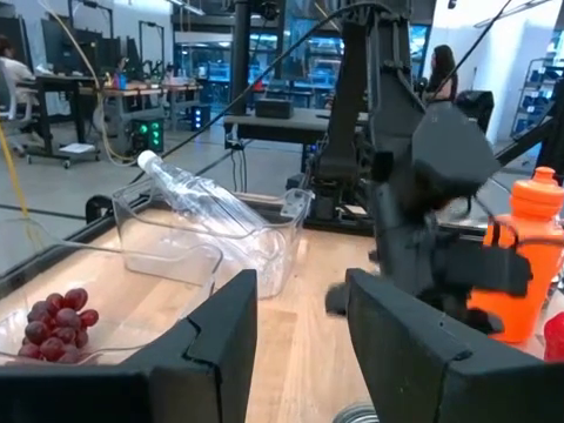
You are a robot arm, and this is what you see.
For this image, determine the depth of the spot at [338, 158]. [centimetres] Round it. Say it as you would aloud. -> sixty-seven centimetres
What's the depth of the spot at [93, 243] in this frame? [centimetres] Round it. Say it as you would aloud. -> fifty-nine centimetres
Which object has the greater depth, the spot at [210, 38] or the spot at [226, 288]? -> the spot at [210, 38]
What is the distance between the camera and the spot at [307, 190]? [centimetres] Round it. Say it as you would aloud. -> seventy-four centimetres
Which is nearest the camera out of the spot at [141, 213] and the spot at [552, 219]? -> the spot at [552, 219]
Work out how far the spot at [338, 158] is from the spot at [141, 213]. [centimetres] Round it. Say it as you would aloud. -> thirty-nine centimetres
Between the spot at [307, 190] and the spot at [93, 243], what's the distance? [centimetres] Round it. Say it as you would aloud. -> thirty-nine centimetres
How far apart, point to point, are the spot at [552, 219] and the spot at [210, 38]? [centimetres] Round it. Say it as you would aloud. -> five hundred fifty-one centimetres
